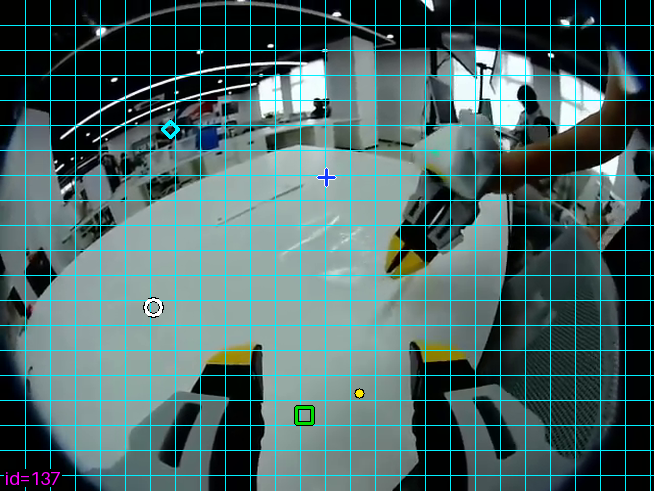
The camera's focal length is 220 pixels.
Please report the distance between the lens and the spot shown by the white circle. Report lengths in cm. 28.3
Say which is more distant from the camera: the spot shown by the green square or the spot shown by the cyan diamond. spot shown by the cyan diamond
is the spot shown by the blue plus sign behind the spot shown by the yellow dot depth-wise Yes.
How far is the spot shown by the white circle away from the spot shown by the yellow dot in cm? 36.9
